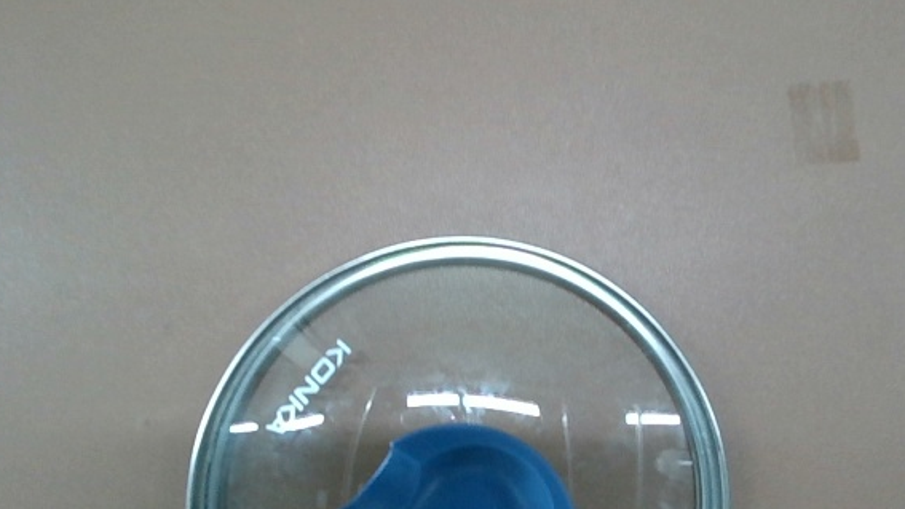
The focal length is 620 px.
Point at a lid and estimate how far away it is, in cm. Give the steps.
Position in the image: (487, 332)
Edges: (192, 462), (723, 462)
Size in the image = 723 - 192 = 531 px
Actual size ≈ 17.2 cm
Distance from the camera = focal length * actual size / size in the image = 620 * 17.2 / 531 = 20.1 cm
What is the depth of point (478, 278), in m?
0.207
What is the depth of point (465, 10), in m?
0.216
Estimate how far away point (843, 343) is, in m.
0.208
